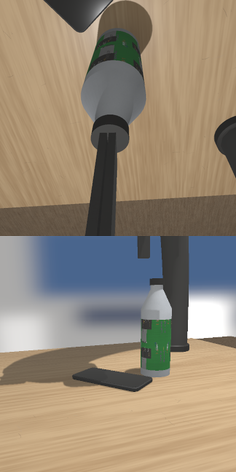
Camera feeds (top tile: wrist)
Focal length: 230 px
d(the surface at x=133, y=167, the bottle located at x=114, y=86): 12.7 in
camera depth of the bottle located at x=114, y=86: 8.0 in
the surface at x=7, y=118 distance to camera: 16.8 in
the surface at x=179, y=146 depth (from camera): 17.9 in
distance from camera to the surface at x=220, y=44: 13.2 in
